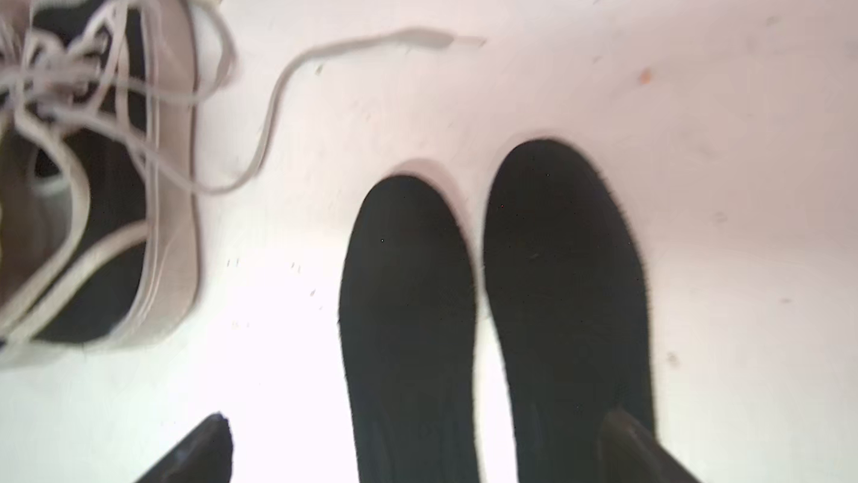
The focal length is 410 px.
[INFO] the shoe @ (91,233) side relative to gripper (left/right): left
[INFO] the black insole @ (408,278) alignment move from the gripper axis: left by 0.008 m, down by 0.049 m
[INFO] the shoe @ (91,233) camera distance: 0.203 m
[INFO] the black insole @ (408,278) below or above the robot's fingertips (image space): above
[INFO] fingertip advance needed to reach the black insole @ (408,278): 0.124 m
